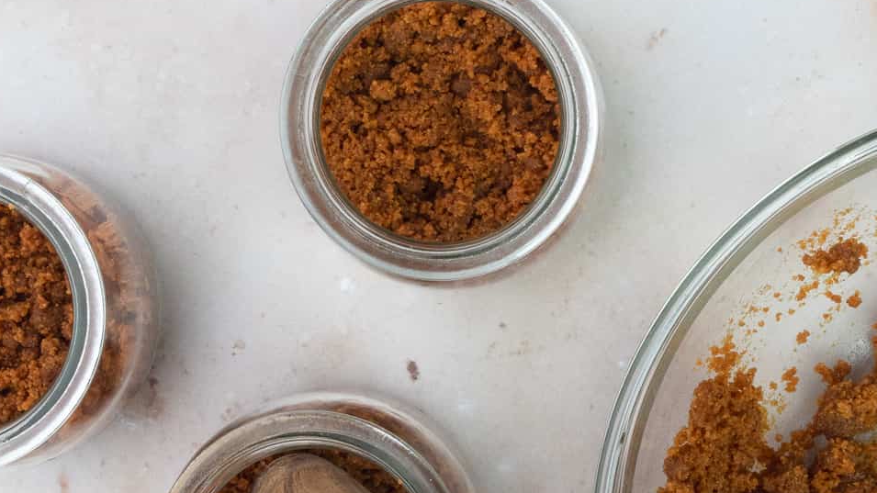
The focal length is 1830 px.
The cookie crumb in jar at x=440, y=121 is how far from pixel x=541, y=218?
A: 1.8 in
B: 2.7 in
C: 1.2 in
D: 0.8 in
C
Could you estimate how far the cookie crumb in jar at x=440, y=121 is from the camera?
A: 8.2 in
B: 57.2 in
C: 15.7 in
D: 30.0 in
C
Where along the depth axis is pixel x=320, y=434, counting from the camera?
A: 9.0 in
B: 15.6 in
B
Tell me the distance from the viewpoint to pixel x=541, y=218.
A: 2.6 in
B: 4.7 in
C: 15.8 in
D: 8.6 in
C
